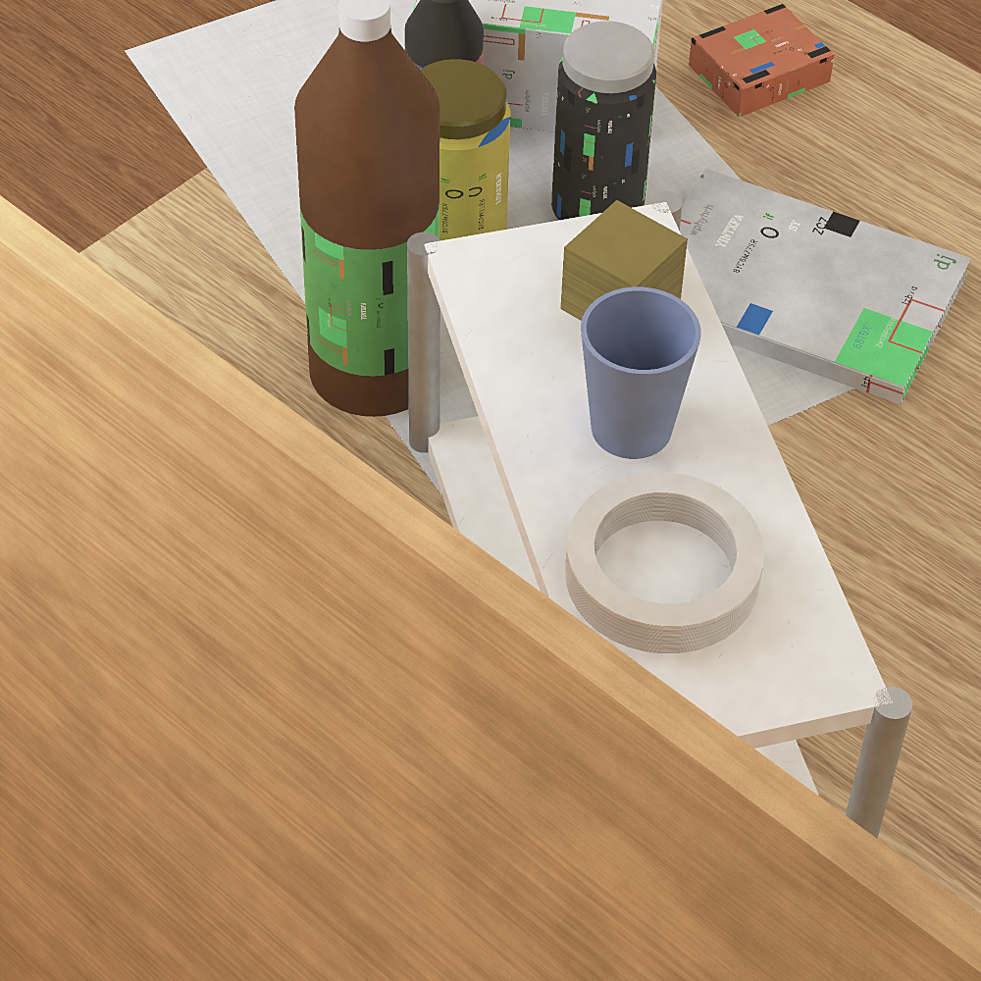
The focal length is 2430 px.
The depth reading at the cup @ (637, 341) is 1.4 m.
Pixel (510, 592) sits 1.0 m from the camera.
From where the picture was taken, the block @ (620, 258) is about 1.4 m away.
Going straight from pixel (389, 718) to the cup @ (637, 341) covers 0.3 m.
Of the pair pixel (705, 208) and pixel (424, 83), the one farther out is pixel (705, 208).
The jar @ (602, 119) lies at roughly 1.6 m from the camera.
